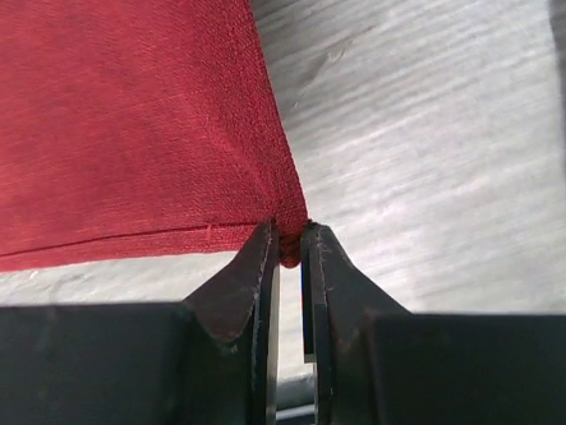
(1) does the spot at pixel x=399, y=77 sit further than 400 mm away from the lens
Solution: no
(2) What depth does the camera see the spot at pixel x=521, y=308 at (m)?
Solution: 0.22 m
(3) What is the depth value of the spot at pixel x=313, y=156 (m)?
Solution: 0.19 m
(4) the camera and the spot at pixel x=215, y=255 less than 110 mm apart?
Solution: no
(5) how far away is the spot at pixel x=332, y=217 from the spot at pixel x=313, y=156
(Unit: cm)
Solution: 3 cm
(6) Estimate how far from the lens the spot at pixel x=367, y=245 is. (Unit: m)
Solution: 0.21 m
